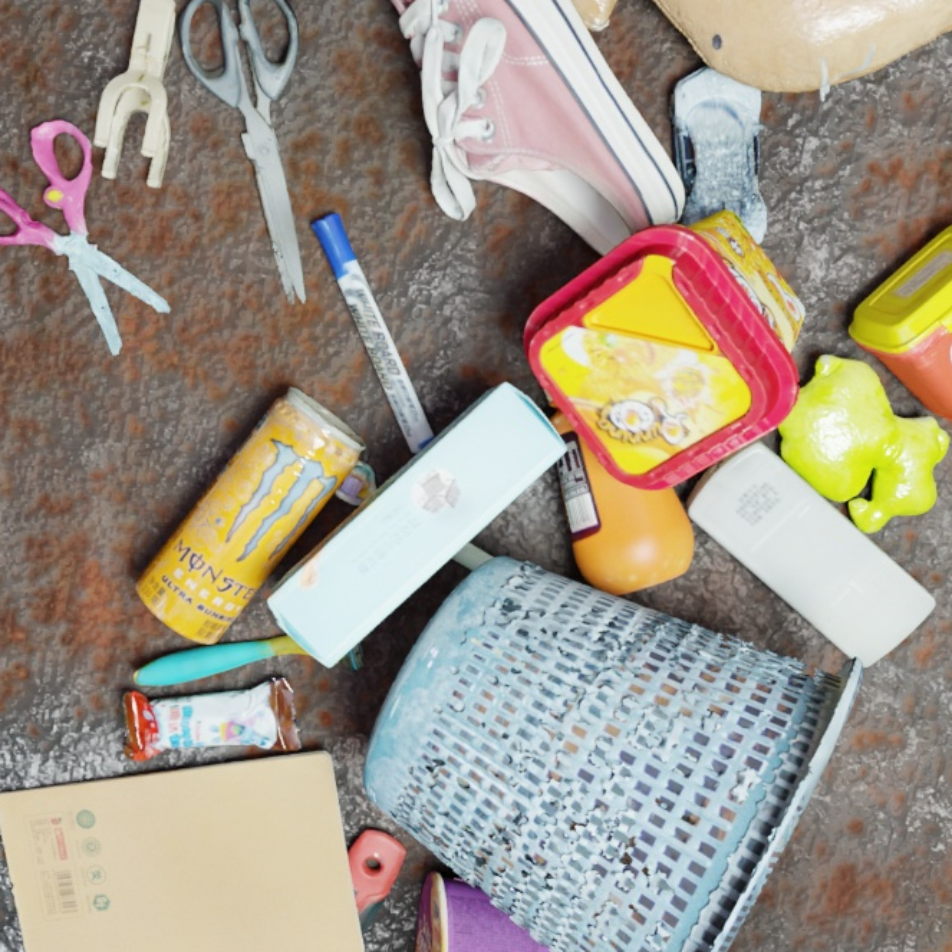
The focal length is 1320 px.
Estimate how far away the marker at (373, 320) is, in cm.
74.7
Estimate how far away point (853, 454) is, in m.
0.725
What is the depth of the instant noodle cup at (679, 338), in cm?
68.0
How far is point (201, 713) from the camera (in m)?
0.761
